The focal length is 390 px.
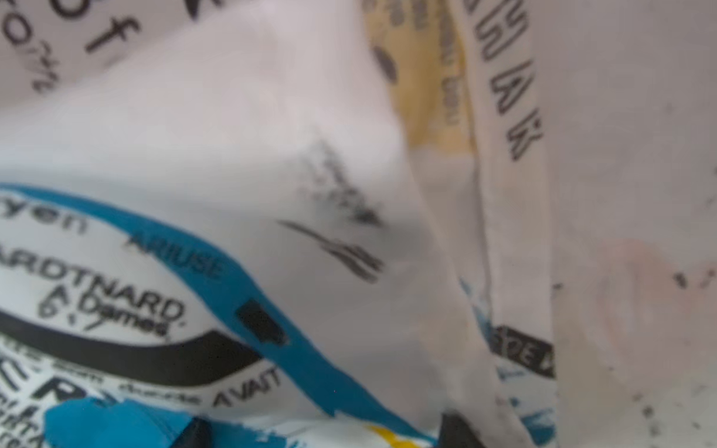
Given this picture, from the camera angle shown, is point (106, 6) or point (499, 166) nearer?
point (106, 6)

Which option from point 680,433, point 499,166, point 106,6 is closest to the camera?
point 106,6

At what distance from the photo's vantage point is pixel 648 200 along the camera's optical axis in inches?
3.32

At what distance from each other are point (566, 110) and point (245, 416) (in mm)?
85

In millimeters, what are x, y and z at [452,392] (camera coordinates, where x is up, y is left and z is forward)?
(-33, -19, 87)

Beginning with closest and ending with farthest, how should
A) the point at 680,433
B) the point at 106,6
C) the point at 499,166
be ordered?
the point at 106,6, the point at 499,166, the point at 680,433

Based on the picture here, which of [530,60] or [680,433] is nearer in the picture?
[530,60]

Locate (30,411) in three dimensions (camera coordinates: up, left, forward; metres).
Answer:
(-0.038, 0.071, 0.079)

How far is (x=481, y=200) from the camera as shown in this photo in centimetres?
8.3

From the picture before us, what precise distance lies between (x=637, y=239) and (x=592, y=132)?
0.078 ft

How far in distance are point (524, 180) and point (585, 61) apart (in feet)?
0.07

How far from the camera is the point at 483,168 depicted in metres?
0.08

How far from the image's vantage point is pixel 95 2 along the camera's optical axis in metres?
0.06

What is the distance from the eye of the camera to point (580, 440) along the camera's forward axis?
0.335ft

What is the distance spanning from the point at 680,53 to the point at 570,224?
0.03 m

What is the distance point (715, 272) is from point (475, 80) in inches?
2.50

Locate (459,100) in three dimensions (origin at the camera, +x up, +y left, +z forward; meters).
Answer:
(0.022, -0.019, 0.077)

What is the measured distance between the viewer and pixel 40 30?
0.06m

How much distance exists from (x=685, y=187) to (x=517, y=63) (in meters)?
0.04

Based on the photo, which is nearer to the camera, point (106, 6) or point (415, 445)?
point (106, 6)

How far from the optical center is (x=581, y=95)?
7.8 cm

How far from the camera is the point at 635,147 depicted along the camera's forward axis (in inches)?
3.19

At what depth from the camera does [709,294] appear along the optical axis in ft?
0.30
